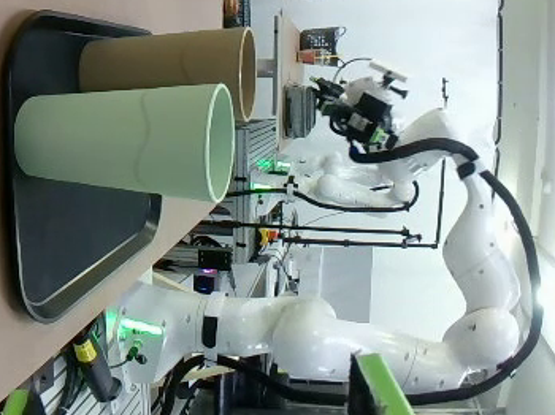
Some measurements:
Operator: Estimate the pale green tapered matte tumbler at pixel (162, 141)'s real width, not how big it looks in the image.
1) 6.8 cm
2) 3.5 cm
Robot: 1
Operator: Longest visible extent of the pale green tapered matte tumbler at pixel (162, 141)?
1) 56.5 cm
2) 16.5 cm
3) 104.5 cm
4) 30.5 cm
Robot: 2
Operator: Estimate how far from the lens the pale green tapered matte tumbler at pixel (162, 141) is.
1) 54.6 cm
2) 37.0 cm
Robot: 2
